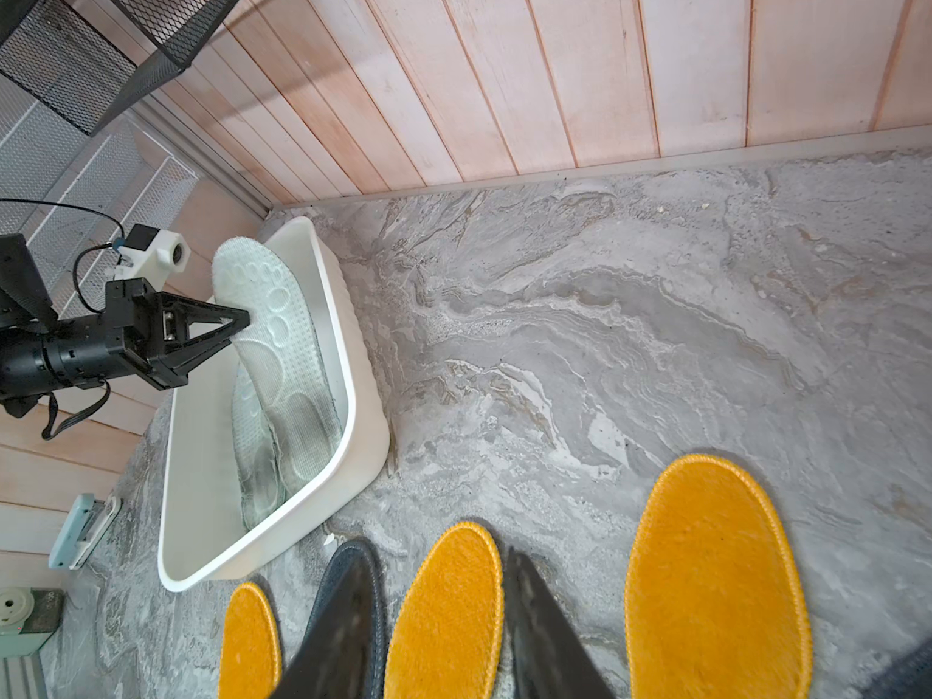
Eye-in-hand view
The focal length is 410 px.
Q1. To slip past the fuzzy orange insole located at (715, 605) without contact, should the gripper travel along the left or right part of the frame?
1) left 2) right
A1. 1

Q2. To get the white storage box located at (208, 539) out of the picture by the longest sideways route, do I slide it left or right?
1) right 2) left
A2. 1

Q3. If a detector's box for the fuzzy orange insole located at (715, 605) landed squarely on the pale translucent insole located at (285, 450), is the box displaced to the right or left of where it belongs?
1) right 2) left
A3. 2

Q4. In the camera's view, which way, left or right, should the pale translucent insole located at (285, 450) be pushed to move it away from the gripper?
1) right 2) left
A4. 2

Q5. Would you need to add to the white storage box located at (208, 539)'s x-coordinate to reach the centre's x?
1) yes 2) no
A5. 1

